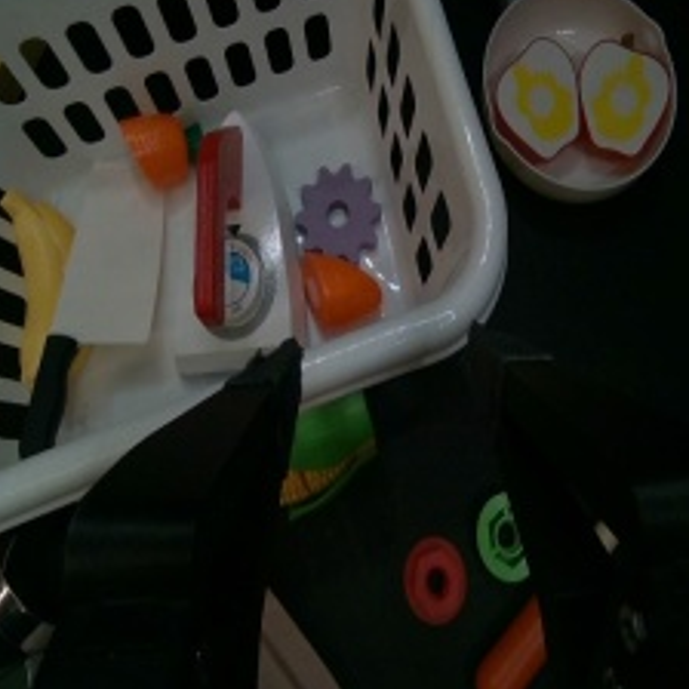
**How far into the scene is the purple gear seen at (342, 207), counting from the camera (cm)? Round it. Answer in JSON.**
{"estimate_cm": 31}

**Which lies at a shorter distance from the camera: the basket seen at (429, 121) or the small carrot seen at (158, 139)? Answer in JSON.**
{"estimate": "basket"}

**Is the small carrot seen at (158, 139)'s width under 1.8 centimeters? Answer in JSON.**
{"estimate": false}

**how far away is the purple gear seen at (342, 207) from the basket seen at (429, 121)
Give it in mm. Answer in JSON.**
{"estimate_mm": 96}

